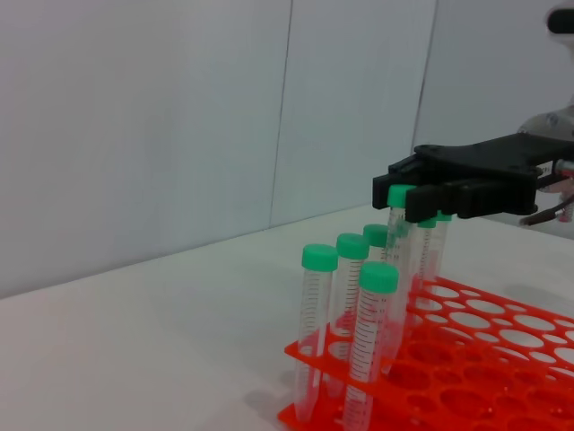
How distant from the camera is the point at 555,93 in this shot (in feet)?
2.785

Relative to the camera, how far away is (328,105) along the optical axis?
0.774m

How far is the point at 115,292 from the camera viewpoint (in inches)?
20.01

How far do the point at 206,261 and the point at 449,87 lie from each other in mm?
569

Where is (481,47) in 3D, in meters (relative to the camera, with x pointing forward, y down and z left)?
(0.901, -0.279, -0.327)

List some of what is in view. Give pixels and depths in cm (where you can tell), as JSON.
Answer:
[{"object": "rack", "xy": [475, 359], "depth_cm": 34.8}, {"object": "tube", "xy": [401, 191]}]

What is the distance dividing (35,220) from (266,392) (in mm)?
264

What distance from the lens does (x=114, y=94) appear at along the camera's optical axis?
0.516 meters

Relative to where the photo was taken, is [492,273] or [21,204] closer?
[21,204]

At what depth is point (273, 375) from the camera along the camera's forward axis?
0.404 meters

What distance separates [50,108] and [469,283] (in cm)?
47.3

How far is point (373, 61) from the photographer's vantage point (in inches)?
32.69

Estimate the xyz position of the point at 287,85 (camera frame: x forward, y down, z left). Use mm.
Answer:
(696, -168, -8)

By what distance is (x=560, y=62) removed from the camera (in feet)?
2.746

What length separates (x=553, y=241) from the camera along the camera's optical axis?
0.838m

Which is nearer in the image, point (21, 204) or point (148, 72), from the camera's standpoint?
point (21, 204)

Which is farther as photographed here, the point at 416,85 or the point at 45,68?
the point at 416,85

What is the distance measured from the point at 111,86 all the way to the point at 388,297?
34.7 centimetres
